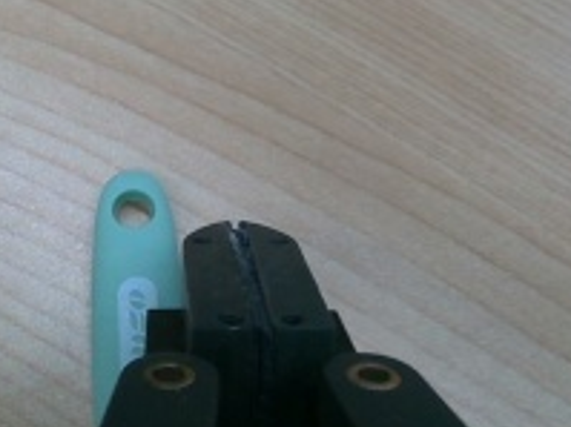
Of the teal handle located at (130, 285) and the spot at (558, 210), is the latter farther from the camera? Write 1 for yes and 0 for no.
1
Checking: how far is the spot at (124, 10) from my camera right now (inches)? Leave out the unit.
5.5
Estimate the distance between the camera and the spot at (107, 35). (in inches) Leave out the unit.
5.3
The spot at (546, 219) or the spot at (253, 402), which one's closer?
spot at (253, 402)
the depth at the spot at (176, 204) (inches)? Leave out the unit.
4.9
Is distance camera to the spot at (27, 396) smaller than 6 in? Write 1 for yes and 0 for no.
1
